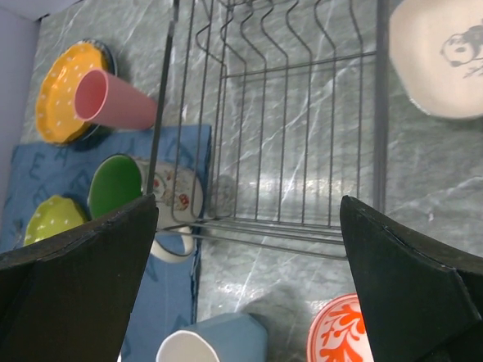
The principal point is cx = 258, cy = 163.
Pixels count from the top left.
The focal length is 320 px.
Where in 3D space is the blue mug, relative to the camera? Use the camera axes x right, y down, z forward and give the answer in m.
(-0.029, 0.172, 0.318)
